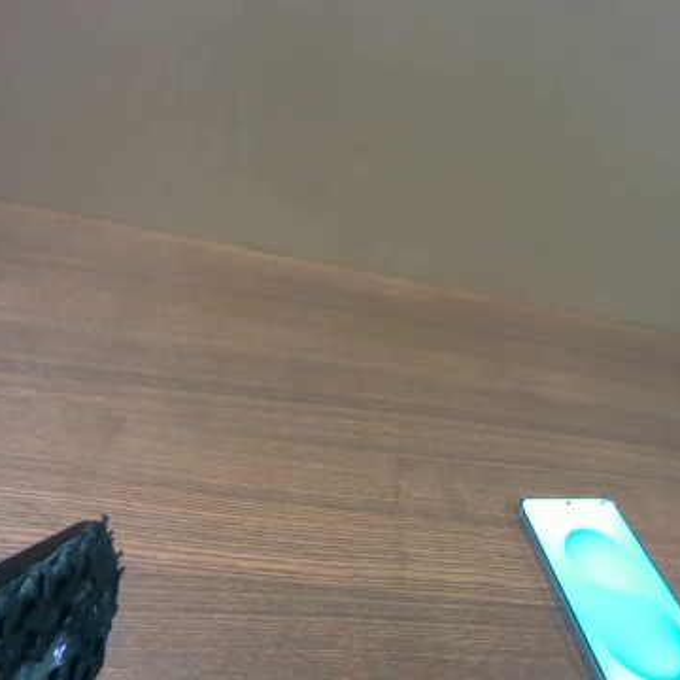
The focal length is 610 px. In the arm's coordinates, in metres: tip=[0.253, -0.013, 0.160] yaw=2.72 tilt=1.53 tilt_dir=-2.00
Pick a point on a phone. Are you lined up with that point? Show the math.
Phone: pixel (633, 629)
Spot straight below the gripper: below the image
Gap right in the image ≈ 0.161 m
Gap up in the image ≈ 0.138 m
Image right, in the arm's axes = (cos(yaw), sin(yaw)) = (cos(2.72), sin(2.72)) = (-0.912, 0.409)
Image up, in the arm's axes = (-sin(yaw), cos(yaw)) = (-0.409, -0.912)
Move = gap right × image right + gap up × image up = 0.161 × (-0.912, 0.409) + 0.138 × (-0.409, -0.912) = (-0.203, -0.060) m
New position = tip + move = (0.253, -0.013) + (-0.203, -0.060) = (0.050, -0.073) m
Length of the move = √((-0.203)² + (-0.060)²) = 0.212 m
Lined up (within 0.02 m)? 0.212 ≥ 0.02, so no
